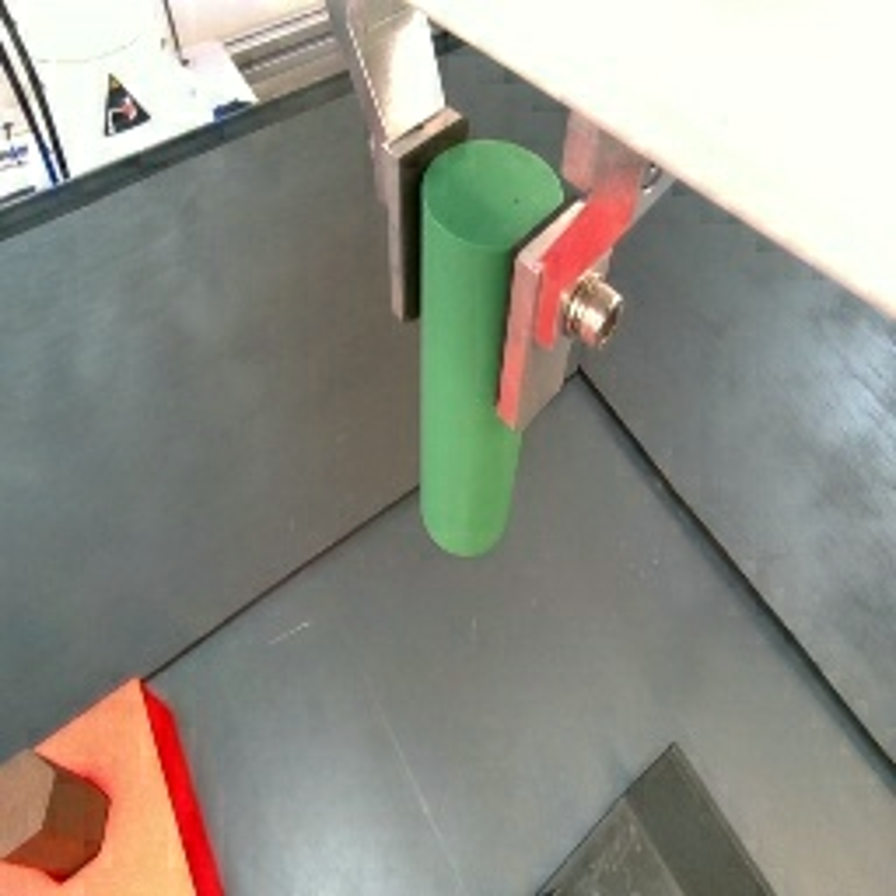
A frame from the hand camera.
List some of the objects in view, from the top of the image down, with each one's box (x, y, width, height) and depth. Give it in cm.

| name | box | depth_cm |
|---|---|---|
| red block | [0, 682, 224, 214] | 27.2 |
| dark gray block | [539, 746, 235, 150] | 31.2 |
| brown hexagonal peg | [0, 749, 108, 133] | 23.5 |

